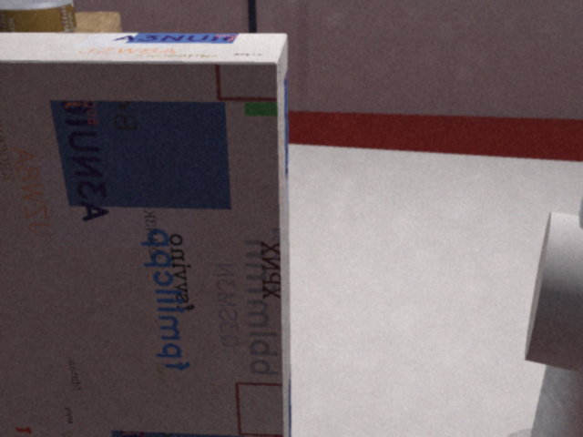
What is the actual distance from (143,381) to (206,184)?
0.118m

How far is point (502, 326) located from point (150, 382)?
13.31 inches

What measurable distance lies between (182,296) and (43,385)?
9.8cm

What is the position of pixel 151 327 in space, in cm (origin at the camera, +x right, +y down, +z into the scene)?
(-6.8, 5.3, 30.8)

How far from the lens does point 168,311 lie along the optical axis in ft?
0.993

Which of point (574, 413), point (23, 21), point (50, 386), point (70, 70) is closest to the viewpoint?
point (70, 70)

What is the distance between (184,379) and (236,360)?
1.19 inches

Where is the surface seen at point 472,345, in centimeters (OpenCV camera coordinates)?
(15.0, 10.5, 52.3)

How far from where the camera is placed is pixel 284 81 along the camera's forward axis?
0.945ft

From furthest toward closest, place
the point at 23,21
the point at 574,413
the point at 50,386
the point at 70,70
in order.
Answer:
the point at 23,21, the point at 50,386, the point at 574,413, the point at 70,70

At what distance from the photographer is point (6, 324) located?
31.2 cm

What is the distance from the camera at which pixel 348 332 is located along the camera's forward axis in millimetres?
540

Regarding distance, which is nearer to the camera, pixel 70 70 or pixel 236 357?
pixel 70 70

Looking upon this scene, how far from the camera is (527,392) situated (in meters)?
0.473

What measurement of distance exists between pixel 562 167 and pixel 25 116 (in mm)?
769

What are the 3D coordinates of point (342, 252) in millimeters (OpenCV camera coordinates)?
(54, 36, 662)

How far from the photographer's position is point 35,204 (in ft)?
0.921

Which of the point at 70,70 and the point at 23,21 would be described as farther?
the point at 23,21

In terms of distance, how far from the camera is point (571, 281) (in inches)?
10.82

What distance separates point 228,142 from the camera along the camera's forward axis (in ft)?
0.858

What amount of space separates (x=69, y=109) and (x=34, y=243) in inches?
2.73

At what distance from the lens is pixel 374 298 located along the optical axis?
0.586 meters

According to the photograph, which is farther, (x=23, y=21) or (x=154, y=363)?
(x=23, y=21)
